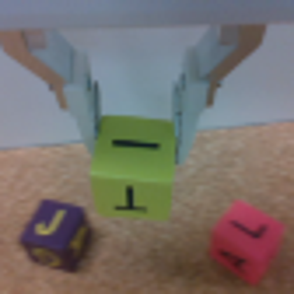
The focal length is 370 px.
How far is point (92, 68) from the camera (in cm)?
30.8
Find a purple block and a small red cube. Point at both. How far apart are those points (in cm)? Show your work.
Purple block: at (57, 229), depth ≈ 25.0 cm
Small red cube: at (243, 232), depth ≈ 24.1 cm
Difference in the image plane ≈ 12.3 cm
Depth difference = 25.0 − 24.1 = 0.9 cm
Straight-line distance = √(difference in the image plane² + depth difference²) = √(12.3² + 0.9²) = 12.3 cm
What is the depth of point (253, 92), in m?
0.338
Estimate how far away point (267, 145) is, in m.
0.343
